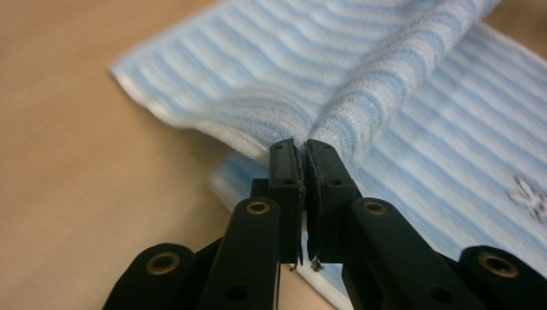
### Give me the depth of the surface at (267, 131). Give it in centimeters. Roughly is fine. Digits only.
15

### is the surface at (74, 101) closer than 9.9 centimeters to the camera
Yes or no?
No

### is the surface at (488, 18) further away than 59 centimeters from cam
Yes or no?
No

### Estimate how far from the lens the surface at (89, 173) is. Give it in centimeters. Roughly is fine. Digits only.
16

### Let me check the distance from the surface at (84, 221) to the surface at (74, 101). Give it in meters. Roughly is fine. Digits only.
0.08

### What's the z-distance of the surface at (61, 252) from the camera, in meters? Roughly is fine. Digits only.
0.15

